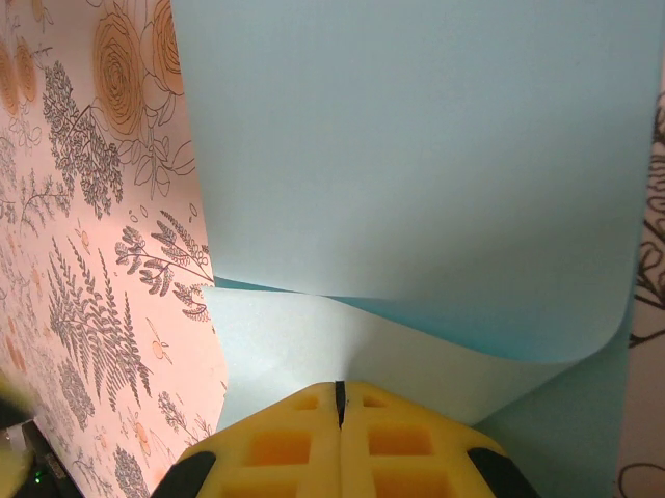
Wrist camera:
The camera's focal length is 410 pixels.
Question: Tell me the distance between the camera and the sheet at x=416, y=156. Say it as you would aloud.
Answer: Seven centimetres.

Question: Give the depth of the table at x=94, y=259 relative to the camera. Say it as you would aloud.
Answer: Nineteen centimetres.

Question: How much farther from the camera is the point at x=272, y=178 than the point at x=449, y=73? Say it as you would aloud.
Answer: Three centimetres.

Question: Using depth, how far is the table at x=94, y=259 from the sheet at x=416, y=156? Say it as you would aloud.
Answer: Eighteen centimetres.

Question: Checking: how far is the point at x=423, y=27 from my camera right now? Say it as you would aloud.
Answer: Six centimetres.

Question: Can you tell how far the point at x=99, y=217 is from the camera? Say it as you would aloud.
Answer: Eighteen centimetres.

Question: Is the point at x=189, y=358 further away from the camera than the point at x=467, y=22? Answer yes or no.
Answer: Yes.

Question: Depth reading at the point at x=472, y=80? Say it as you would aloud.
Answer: Six centimetres.

